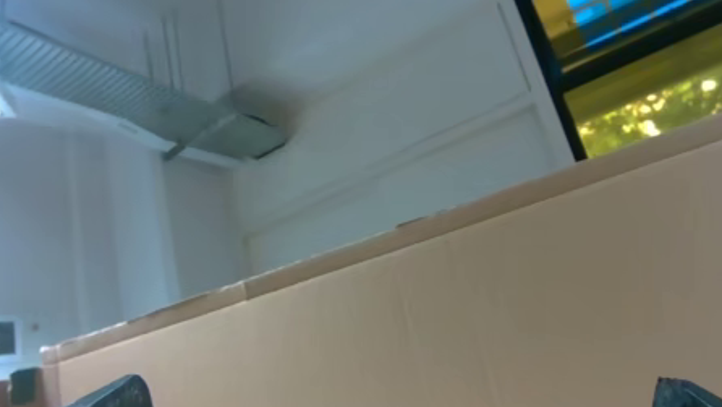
Compare the depth of pixel (65, 214) and pixel (439, 182). Which is farther? Pixel (65, 214).
Work out which of pixel (76, 239) and pixel (688, 28) is closer to the camera. Pixel (688, 28).
Depth reading at pixel (233, 258) in centimetres? 295 cm.
I'd like to know the distance between pixel (76, 239) and pixel (65, 214). Answer in centimetres. 14 cm.
need distance pixel (439, 182) to pixel (233, 258)
Answer in centimetres. 125 cm.
